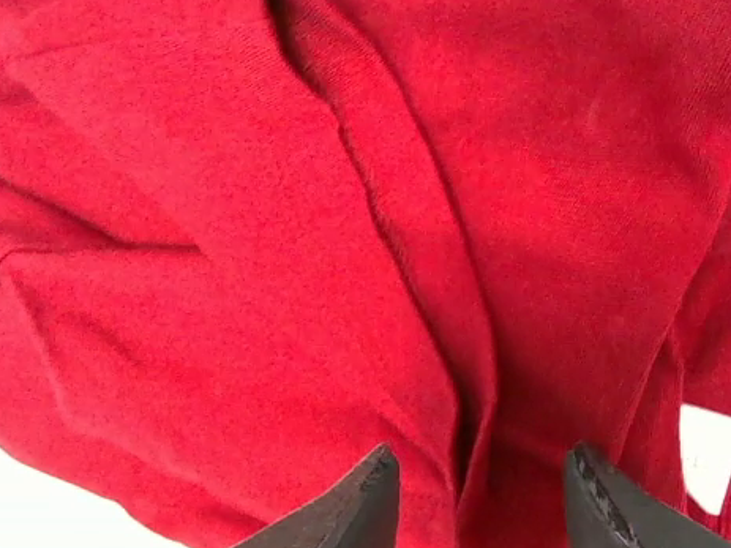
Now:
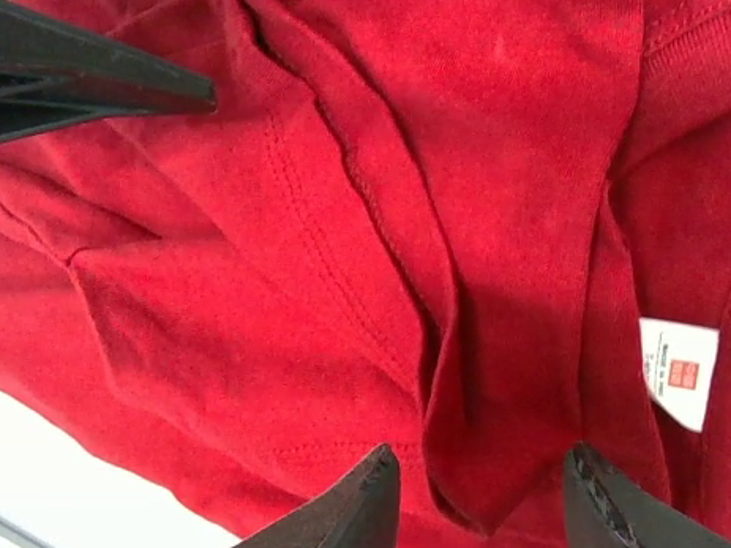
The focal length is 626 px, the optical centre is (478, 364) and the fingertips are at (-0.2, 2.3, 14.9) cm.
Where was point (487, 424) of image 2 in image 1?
[518, 502]
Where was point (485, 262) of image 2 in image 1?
[534, 350]
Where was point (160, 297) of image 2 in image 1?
[120, 316]
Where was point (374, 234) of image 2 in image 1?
[403, 289]
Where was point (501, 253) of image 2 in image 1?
[553, 345]
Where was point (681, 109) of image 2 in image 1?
out of view
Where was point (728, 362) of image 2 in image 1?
out of view
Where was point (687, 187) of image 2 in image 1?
out of view
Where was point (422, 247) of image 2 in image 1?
[459, 314]
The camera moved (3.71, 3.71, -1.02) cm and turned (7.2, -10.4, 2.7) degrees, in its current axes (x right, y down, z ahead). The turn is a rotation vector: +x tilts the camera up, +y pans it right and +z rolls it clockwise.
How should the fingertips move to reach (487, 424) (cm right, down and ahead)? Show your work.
Same point in image 1: (518, 502)
Lens distortion: small
With the camera's turn undone = (518, 502) rotated by (-7.2, 10.4, -2.7) degrees = (648, 588)
Disparity in y = 588 - 424 = 164 px
Pixels from centre = 588 - 364 = 224 px
Depth = (focal length * move down - pixels from centre * move ahead) / disparity = (626 * 3.71 - 224 * (-1.02)) / 164 = (2322.46 - (-228.48)) / 164 = 2550.94 / 164 = 15.6 cm
Right of the camera = (x - centre x) * depth / focal length = (487 - 478) * 15.6 / 626 = 0.2 cm
Down from the camera = (y - centre y) * depth / focal length = (424 - 364) * 15.6 / 626 = 1.5 cm
From the fingertips = (right, down, depth) - fingertips = (0.2, 1.5, 15.6) - (-0.2, 2.3, 14.9) = (0.4, -0.8, 0.7) cm
If I closed now, would that point be between the fingertips? maybe
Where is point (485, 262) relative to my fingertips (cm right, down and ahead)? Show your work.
Same point in image 1: (534, 350)
Lens distortion: small
With the camera's turn undone = (534, 350) rotated by (-7.2, 10.4, -2.7) degrees = (654, 424)
Disparity in x = 654 - 485 = 169 px
Pixels from centre = 654 - 478 = 176 px
Depth = (focal length * move right - pixels from centre * move ahead) / disparity = (626 * 3.71 - 176 * (-1.02)) / 169 = (2322.46 - (-179.52)) / 169 = 2501.98 / 169 = 14.8 cm
Right of the camera = (x - centre x) * depth / focal length = (485 - 478) * 14.8 / 626 = 0.2 cm
Down from the camera = (y - centre y) * depth / focal length = (262 - 364) * 14.8 / 626 = -2.4 cm
From the fingertips = (right, down, depth) - fingertips = (0.2, -2.4, 14.8) - (-0.2, 2.3, 14.9) = (0.4, -4.7, -0.1) cm
If I closed now, would that point be between the fingertips? no
